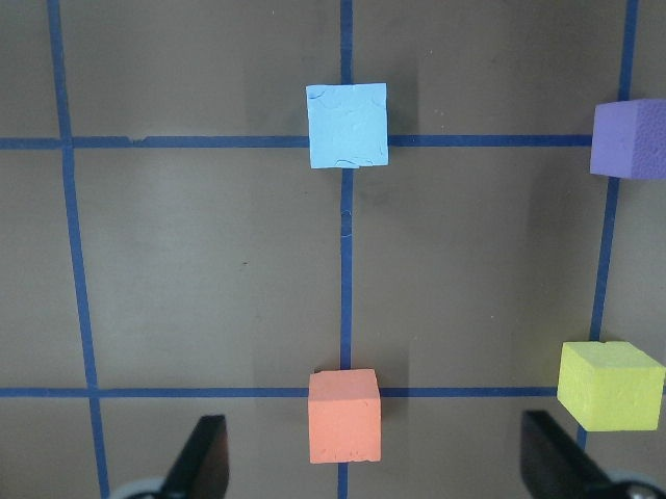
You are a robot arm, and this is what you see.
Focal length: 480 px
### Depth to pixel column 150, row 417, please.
~47.7 centimeters.

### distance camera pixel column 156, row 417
~47.7 centimeters.

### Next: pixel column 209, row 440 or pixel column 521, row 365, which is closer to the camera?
Pixel column 209, row 440.

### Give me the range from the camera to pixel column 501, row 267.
~44.7 centimeters.

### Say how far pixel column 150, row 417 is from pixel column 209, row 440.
~39.9 centimeters.

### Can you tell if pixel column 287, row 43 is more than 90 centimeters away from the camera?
No.

